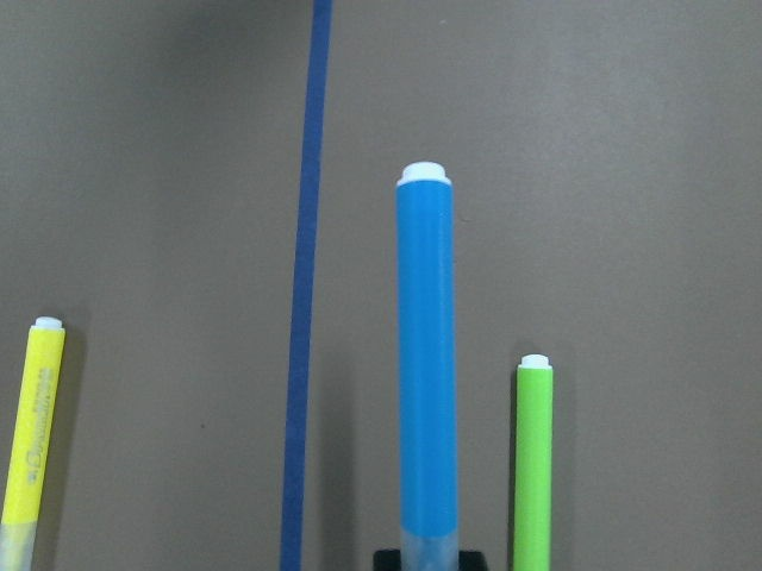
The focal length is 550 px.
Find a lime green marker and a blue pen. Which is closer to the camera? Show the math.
Lime green marker: at (536, 371), depth ≈ 24.6 cm
Blue pen: at (424, 189), depth ≈ 13.8 cm
Comparison: 13.8 < 24.6
Answer: blue pen
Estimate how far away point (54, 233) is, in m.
0.29
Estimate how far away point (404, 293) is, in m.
0.14
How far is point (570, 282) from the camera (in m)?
0.26
